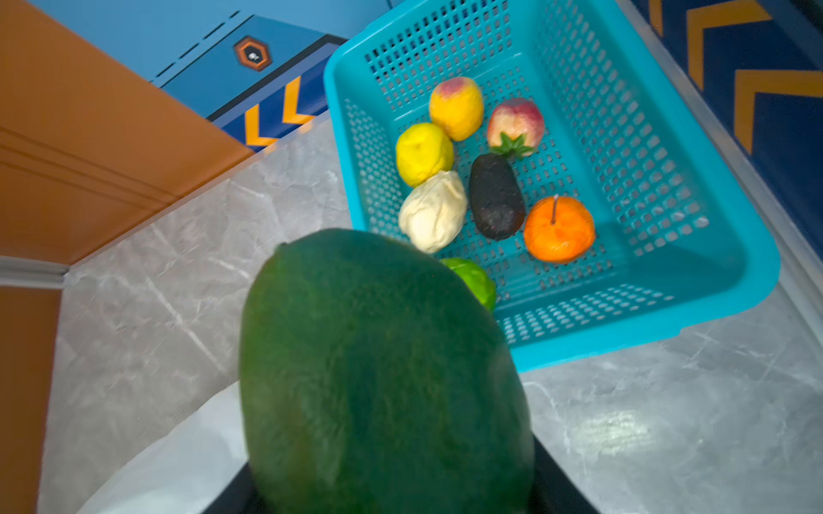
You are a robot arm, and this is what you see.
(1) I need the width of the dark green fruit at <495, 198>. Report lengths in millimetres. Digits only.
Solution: 49
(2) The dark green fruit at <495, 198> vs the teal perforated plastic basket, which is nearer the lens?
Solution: teal perforated plastic basket
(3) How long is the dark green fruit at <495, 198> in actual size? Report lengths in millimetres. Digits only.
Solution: 87
